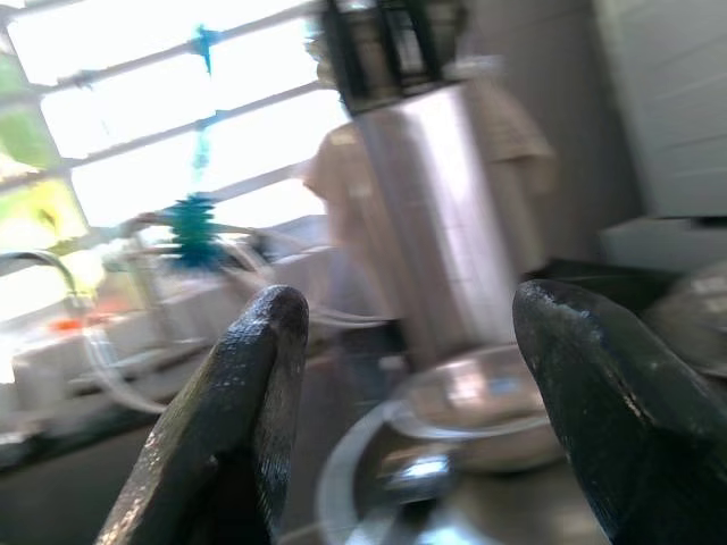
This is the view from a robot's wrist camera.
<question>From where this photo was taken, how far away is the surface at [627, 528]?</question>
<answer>0.065 metres</answer>
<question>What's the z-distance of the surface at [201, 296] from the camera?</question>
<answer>0.612 metres</answer>
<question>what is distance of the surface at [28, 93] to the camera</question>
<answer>0.614 metres</answer>
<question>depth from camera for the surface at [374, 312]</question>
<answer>0.545 metres</answer>
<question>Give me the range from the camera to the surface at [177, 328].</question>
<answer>0.601 metres</answer>
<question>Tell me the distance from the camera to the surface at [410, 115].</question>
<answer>0.339 metres</answer>
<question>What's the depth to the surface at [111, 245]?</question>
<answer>0.626 metres</answer>
